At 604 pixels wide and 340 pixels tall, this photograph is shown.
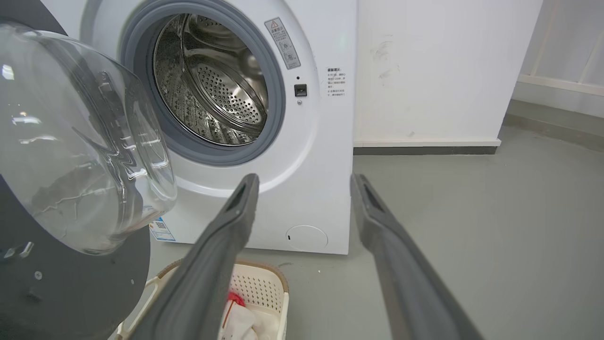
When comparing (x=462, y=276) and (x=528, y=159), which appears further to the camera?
(x=528, y=159)

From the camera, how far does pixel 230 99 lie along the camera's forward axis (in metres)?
0.86

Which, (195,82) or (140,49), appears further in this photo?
(195,82)

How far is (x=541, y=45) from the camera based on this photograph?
3.351ft

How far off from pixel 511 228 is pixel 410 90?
0.59 m

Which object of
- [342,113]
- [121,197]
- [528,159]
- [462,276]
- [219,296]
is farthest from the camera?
[528,159]

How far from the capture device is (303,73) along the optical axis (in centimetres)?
41.0

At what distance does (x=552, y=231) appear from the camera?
66.5 centimetres

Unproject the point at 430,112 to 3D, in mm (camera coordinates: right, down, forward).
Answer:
(549, -231, 964)

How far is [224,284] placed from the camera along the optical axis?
0.07 m

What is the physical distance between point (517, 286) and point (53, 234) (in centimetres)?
88.3

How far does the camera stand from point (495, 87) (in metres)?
0.87

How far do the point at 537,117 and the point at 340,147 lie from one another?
1.35m

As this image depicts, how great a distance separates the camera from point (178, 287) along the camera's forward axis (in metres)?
0.06

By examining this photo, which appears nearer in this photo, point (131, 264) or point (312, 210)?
point (131, 264)

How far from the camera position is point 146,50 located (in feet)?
1.54

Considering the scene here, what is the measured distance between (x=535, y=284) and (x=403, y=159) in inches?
24.59

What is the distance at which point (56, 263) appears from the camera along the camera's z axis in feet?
0.65

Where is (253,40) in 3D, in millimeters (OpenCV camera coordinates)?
(-78, -216, 394)

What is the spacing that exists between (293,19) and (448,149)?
97.6 cm

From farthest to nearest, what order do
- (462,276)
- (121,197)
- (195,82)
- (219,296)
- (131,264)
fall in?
1. (195,82)
2. (462,276)
3. (131,264)
4. (121,197)
5. (219,296)

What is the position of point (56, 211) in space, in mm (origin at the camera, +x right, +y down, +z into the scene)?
(-231, 43, 212)

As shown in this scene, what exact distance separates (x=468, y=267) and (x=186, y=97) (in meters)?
1.00
